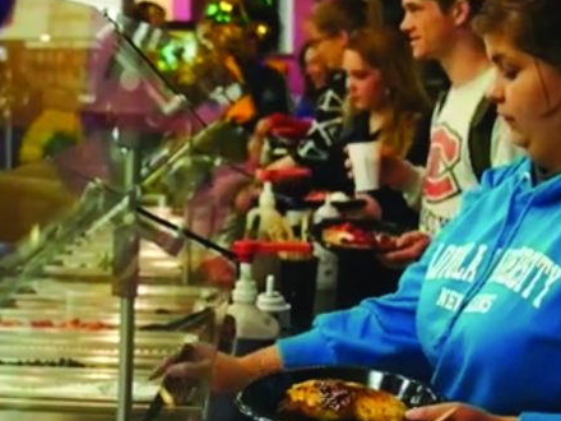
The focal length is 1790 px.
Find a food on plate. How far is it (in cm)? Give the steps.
Position in the image: (343, 403)
Opposite edges: (284, 396), (404, 411)
Span in pixels = sqrt((404 - 284)**2 + (411 - 396)**2) = 121 px
Actual span ~ 17.7 cm
Depth = focal length * actual span / span in pixels = 1790 * 17.7 / 121 = 261.8 cm
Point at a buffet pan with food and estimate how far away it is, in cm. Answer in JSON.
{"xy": [13, 387], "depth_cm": 305.9}
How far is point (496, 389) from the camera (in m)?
2.569
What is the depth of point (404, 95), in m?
5.236
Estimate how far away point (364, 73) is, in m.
5.206
